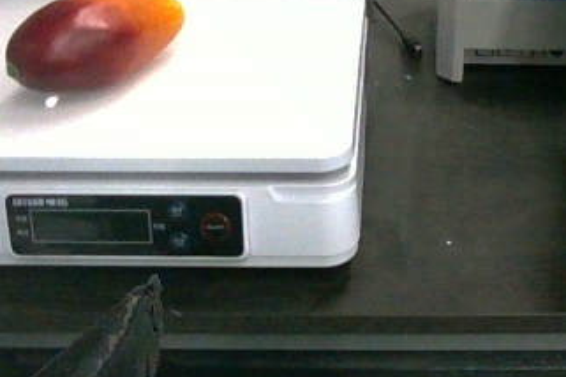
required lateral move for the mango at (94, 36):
Left
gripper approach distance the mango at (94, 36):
316 mm
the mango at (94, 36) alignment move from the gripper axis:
Left: 182 mm, down: 86 mm
